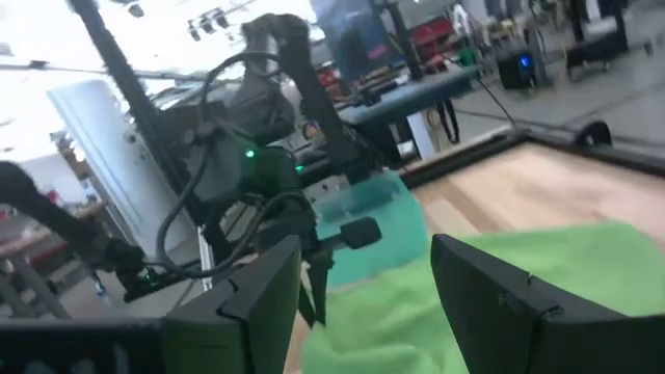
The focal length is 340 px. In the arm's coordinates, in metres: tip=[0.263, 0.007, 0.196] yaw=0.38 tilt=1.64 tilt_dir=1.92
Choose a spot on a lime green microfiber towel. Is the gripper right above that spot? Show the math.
Lime green microfiber towel: pixel (387, 336)
Going straight down, the gripper lands: below the image
Gap right in the image ≈ -0.024 m
Gap up in the image ≈ 0.202 m
Image right, in the arm's axes = (cos(yaw), sin(yaw)) = (cos(0.38), sin(0.38)) = (0.929, 0.371)
Image up, in the arm's axes = (-sin(yaw), cos(yaw)) = (-0.371, 0.929)
Move = gap right × image right + gap up × image up = -0.024 × (0.929, 0.371) + 0.202 × (-0.371, 0.929) = (-0.097, 0.179) m
New position = tip + move = (0.263, 0.007) + (-0.097, 0.179) = (0.166, 0.186) m
Length of the move = √((-0.097)² + 0.179²) = 0.204 m
Lined up (within 0.02 m)? 0.204 ≥ 0.02, so no
